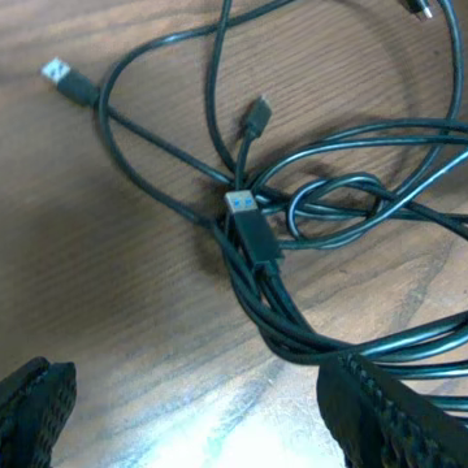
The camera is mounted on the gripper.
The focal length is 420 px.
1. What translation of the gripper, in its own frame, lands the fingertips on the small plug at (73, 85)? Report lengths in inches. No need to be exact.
3 inches left; 2 inches up; 6 inches forward.
